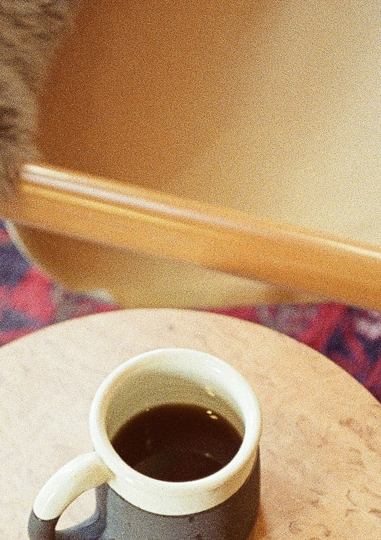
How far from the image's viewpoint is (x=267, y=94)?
41.4 inches

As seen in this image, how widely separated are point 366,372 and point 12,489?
0.64 metres

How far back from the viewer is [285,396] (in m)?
0.81

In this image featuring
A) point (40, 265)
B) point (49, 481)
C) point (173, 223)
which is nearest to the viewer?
point (49, 481)

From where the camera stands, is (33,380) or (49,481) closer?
(49,481)

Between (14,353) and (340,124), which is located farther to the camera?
(340,124)

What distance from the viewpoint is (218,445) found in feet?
2.28

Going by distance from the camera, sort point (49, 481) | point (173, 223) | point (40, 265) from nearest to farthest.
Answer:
point (49, 481), point (173, 223), point (40, 265)

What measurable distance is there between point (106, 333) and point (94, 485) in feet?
0.74

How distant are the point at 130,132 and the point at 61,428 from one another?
1.14 ft

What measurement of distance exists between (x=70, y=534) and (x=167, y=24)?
2.00 feet

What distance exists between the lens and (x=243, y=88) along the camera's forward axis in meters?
1.06

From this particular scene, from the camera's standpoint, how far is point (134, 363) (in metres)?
0.69

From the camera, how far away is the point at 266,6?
1124 mm

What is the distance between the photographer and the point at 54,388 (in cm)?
82

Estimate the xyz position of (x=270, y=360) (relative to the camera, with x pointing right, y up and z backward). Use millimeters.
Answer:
(64, -72, -831)

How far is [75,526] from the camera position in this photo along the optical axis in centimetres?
69

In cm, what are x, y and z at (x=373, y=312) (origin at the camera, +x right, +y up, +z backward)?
(20, -5, -115)

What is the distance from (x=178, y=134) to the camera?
1.03 meters

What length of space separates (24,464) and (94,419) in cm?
15

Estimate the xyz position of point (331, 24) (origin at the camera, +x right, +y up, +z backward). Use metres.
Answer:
(0.15, 0.25, -1.10)

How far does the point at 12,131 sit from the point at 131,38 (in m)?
0.30

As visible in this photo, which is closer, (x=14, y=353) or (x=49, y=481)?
(x=49, y=481)
